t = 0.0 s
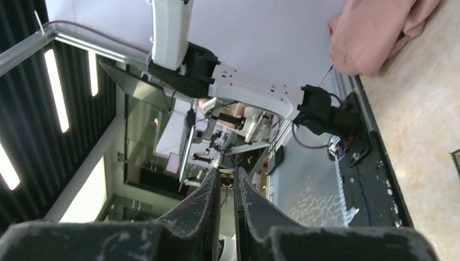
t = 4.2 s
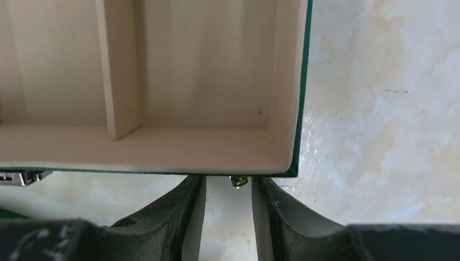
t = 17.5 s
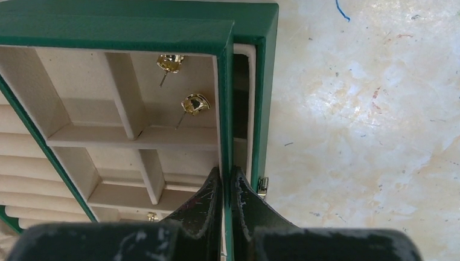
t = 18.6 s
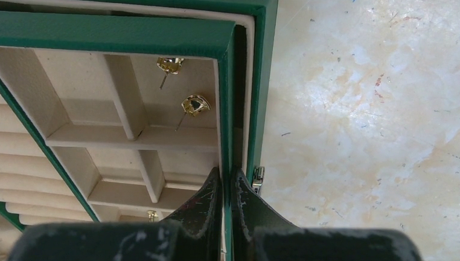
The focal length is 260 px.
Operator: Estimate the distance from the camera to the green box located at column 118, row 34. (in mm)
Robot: around 84 mm
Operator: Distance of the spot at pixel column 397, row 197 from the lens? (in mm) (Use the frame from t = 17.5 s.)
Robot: around 215 mm
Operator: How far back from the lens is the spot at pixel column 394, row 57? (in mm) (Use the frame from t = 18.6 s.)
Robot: around 148 mm
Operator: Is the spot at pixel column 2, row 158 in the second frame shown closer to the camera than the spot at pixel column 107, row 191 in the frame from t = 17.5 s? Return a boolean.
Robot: true
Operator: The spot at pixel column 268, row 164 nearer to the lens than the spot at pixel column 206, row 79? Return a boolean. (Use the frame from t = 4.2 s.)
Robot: true
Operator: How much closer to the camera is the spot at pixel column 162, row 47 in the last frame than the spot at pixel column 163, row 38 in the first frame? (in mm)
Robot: 368 mm
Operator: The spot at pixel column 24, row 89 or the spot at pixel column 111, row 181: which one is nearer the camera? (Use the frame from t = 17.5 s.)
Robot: the spot at pixel column 24, row 89
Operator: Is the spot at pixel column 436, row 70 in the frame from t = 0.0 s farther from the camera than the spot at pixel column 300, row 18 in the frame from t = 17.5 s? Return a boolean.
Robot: true
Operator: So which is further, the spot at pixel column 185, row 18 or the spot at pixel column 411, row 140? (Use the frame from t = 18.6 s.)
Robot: the spot at pixel column 411, row 140
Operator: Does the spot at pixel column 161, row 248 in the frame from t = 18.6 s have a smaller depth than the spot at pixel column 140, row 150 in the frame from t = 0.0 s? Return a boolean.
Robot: true
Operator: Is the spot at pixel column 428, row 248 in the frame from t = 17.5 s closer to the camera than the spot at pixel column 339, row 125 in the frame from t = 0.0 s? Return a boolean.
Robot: true
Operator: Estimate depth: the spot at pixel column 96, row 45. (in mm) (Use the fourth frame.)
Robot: around 82 mm
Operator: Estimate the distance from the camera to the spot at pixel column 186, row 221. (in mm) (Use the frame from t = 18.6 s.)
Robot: around 75 mm
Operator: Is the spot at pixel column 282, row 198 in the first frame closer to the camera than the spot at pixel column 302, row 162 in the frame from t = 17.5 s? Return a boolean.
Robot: false
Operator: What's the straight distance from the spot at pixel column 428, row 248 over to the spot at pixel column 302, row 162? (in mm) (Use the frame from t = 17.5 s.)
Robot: around 161 mm
